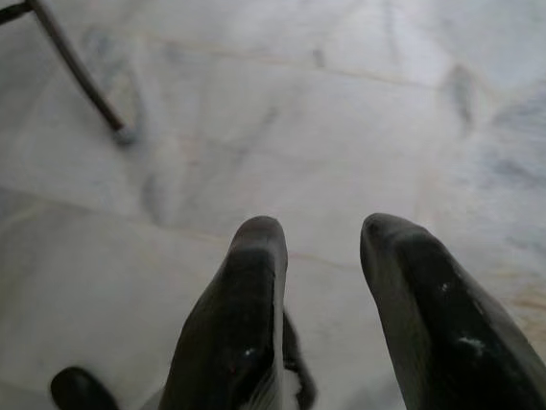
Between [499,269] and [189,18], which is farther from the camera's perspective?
[189,18]

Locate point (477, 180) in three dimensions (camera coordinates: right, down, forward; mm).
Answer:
(339, -40, 629)

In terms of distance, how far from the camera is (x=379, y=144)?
64.9 centimetres

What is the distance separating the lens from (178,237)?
2.196 feet

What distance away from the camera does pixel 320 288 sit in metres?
0.64

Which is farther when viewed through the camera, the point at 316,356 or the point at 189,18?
the point at 189,18

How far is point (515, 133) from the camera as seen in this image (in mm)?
629

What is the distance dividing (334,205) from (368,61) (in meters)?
0.26

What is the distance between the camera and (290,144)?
664 millimetres

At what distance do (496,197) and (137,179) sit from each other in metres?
0.61

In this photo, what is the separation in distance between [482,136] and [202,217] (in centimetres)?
49.1

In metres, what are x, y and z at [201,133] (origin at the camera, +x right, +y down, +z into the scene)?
(-0.125, -0.125, 0.682)

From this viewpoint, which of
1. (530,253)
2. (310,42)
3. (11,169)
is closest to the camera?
(530,253)

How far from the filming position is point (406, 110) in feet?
2.13

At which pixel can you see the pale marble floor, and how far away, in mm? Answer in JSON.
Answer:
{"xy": [293, 100], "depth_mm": 674}

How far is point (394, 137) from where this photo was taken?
2.126ft

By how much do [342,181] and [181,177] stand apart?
277 millimetres

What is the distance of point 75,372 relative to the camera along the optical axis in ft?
2.17
